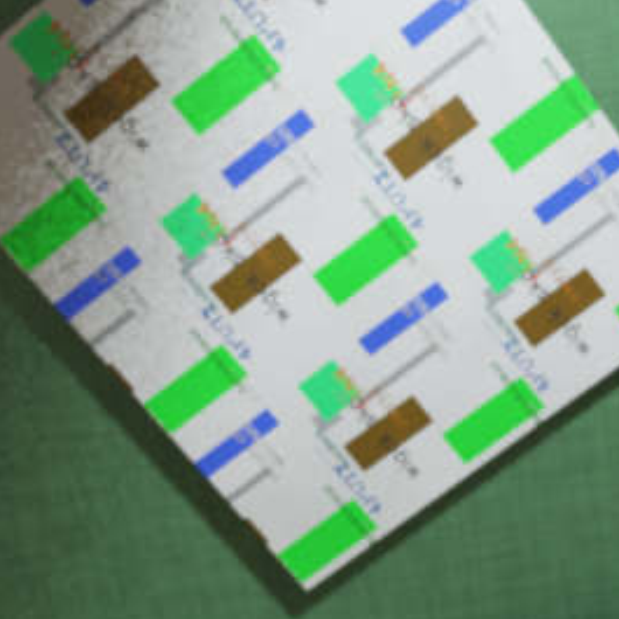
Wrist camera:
[request] How distant is the box located at (316,183) from the gripper fingertips?
[reply] roughly 207 mm
[request] aligned with the spot at pixel (288,288) within 30 mm?
[reply] no
[request] What is the projected distance from the fingertips to the spot at pixel (599,468) along the approach direction?
[reply] roughly 208 mm
[request] Would you say the spot at pixel (370,470) is left or right of the gripper?
[reply] right
